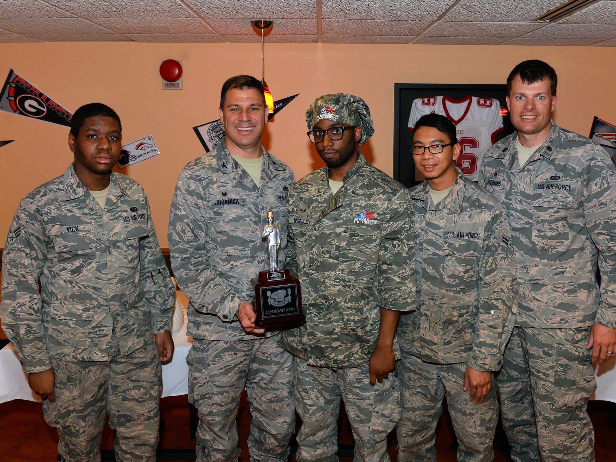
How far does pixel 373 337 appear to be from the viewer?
2.03 metres

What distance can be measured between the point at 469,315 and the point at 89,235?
5.66 feet

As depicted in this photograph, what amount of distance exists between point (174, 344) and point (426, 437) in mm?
1382

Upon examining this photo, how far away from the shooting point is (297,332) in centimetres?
210

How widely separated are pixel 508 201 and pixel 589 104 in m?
2.91

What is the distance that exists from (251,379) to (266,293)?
1.76ft

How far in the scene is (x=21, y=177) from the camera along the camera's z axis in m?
4.38

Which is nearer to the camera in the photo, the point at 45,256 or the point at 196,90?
the point at 45,256

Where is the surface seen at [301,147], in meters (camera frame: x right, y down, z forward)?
(-0.06, -0.79, 4.38)

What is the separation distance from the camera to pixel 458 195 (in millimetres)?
2023

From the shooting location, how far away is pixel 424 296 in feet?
6.82

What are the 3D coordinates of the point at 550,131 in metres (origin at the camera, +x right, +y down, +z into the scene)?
(1.16, -0.48, 2.17)

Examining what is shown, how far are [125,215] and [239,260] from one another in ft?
1.90

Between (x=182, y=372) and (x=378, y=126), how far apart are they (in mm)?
2847

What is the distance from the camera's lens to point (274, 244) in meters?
2.04

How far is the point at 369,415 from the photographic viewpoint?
200 cm

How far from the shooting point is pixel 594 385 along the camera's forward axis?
82.6 inches

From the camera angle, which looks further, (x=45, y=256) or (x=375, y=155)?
(x=375, y=155)

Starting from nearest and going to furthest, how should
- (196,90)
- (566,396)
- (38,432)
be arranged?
(566,396) < (38,432) < (196,90)

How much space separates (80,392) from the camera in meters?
2.09

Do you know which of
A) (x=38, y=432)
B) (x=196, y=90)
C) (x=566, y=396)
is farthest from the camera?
(x=196, y=90)

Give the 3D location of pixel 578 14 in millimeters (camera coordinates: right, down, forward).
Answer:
(1891, -1516, 3166)

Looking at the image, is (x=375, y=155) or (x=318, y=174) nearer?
(x=318, y=174)
